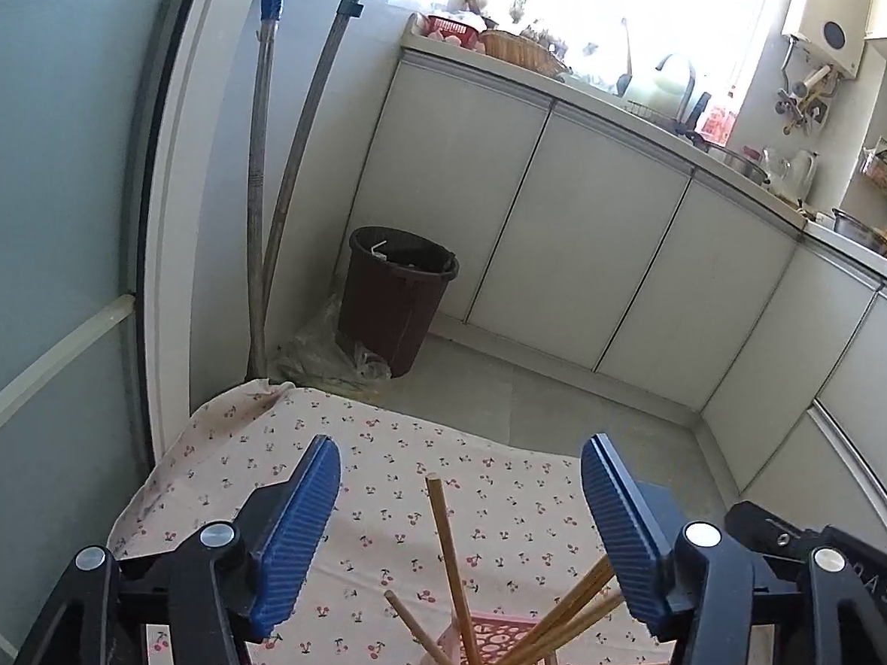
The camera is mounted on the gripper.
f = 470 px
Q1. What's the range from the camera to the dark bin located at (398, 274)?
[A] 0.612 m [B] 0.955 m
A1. B

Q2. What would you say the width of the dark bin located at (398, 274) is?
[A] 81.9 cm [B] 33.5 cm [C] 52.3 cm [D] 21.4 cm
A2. D

